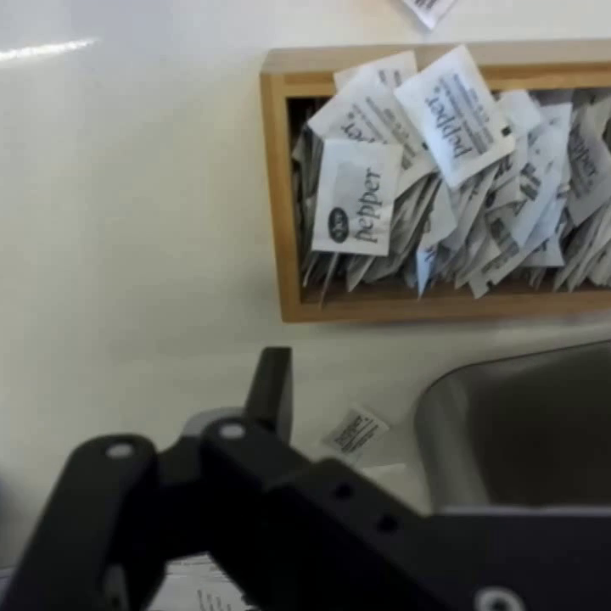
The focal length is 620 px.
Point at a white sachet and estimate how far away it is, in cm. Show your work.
Pixel: (443, 96)
Edges: (428, 66), (487, 167)
Span in the image = sqrt((487 - 428)**2 + (167 - 66)**2) = 117 px
Actual span ~ 3.8 cm
Depth = focal length * actual span / span in the image = 620 * 3.8 / 117 = 20.1 cm
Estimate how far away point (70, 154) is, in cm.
26.1
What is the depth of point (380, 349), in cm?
31.7
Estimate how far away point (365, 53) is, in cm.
22.2
